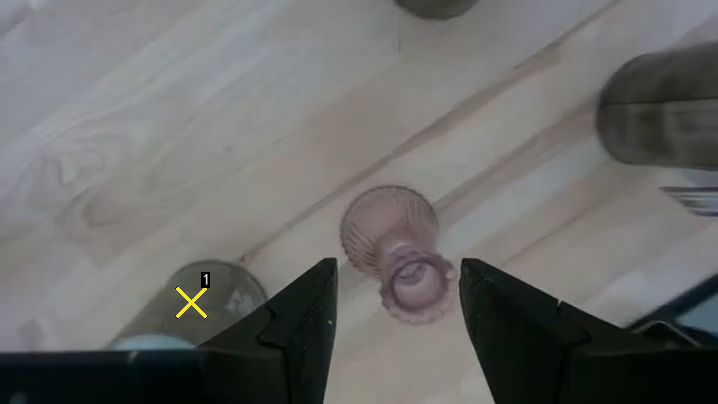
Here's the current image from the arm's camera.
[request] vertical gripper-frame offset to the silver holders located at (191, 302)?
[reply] 2.5 in down
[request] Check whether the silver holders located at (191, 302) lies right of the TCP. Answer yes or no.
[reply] No
